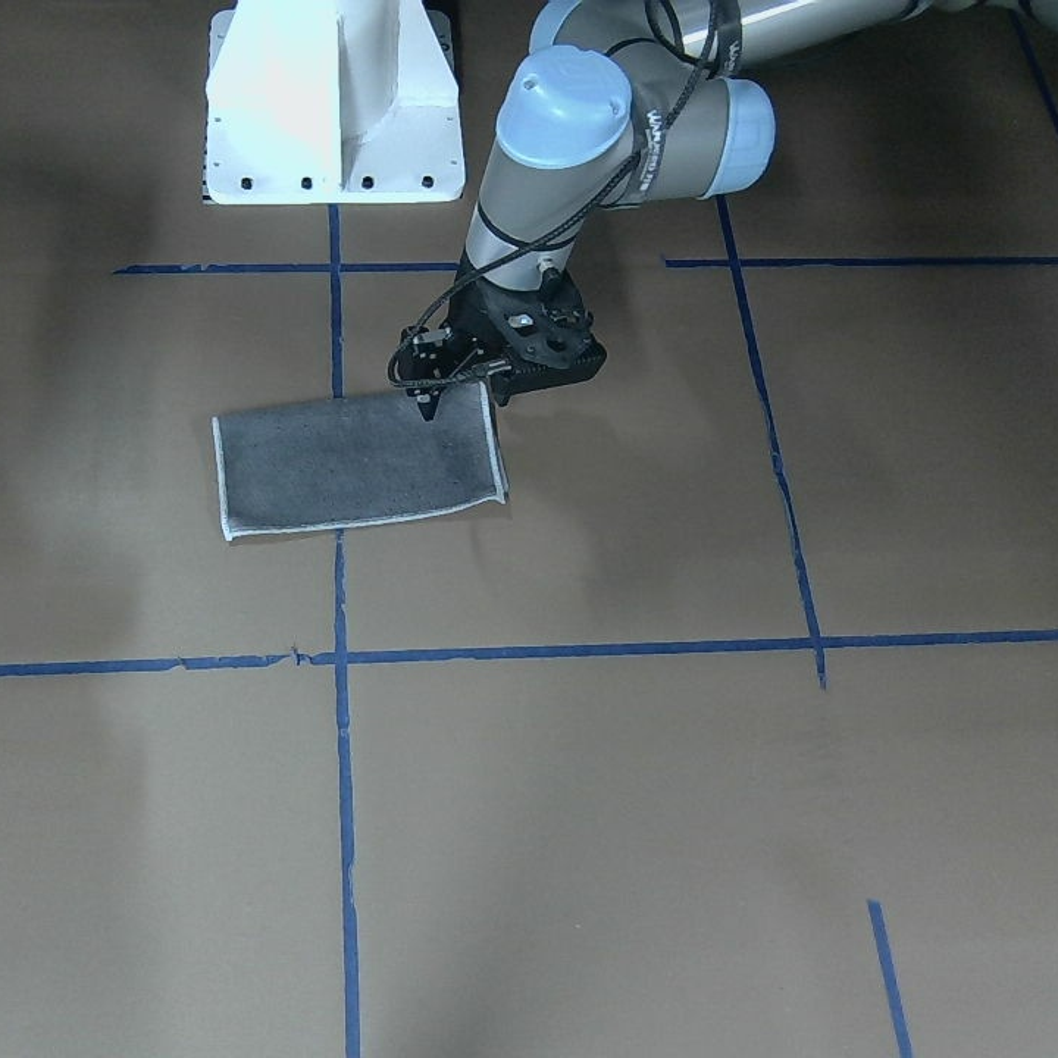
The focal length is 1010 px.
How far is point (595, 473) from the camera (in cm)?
91.4
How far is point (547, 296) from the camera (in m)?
0.738
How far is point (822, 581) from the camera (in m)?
0.883
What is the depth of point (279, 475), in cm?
89.1
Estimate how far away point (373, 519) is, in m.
0.882
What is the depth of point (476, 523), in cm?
88.5
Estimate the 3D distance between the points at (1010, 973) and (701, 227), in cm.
71.4
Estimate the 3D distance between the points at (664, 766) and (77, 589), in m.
0.503
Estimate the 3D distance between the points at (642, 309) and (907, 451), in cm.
27.9
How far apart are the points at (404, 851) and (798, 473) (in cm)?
48.9
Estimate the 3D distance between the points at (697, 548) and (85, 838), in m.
0.555
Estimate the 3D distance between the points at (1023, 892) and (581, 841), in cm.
34.2
